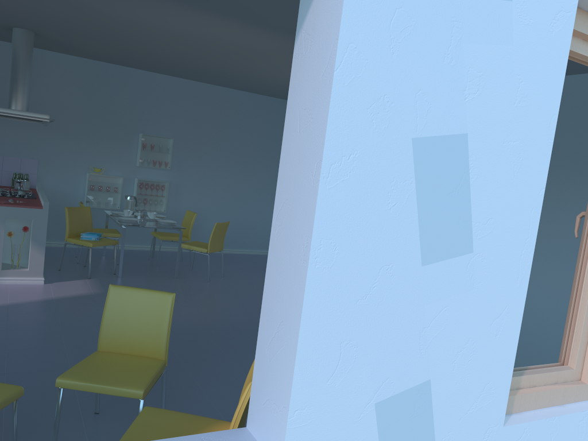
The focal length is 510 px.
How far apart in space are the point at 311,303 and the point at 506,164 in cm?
67

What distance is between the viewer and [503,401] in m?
1.52

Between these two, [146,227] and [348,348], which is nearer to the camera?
[348,348]

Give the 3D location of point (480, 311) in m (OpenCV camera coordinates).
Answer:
(0.52, 0.25, 1.41)

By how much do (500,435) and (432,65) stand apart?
110 centimetres

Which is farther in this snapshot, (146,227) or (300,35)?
(146,227)

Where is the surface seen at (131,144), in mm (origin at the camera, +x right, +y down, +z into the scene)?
(-2254, -1053, 7051)

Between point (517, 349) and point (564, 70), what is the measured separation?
3.43 m

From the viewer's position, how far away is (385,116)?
1.16 m

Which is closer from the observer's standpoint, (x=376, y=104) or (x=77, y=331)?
(x=376, y=104)

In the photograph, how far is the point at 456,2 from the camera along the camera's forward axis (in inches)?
47.6

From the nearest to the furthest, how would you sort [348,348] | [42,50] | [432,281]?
[348,348], [432,281], [42,50]

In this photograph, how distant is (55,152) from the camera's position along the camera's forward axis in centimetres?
662

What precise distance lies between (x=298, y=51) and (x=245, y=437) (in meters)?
0.97

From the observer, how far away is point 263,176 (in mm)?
8072

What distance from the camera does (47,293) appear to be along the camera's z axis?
4.66m

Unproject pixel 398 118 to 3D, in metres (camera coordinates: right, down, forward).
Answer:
(0.24, -0.24, 1.18)

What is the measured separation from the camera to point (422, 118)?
47.7 inches

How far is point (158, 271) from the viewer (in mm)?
6127

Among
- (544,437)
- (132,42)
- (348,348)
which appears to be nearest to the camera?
(348,348)

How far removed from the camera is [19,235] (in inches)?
201

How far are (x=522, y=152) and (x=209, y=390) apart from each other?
2406mm

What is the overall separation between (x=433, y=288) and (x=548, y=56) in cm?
71
